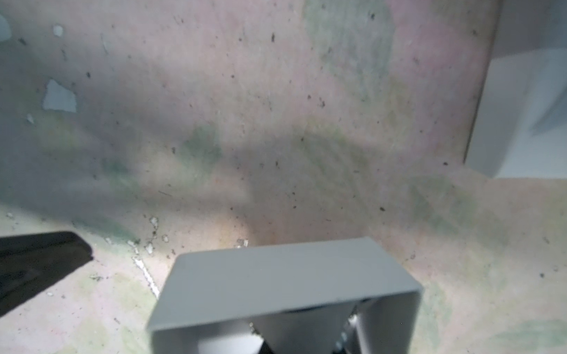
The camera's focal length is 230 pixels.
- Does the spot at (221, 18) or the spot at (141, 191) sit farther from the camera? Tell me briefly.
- The spot at (141, 191).
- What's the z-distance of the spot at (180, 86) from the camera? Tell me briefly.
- 0.104 meters, roughly.
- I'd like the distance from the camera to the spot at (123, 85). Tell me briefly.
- 0.107 meters.
